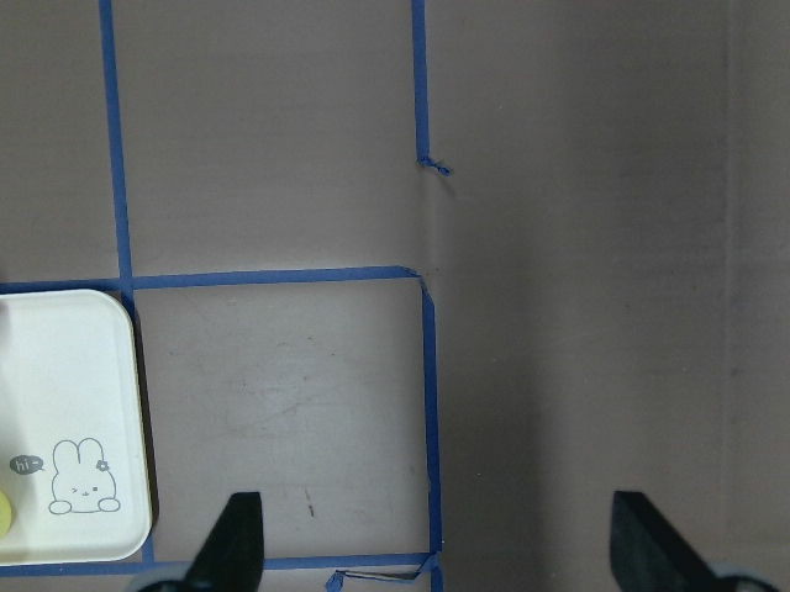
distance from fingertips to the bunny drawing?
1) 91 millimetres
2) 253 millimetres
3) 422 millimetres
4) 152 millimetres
3
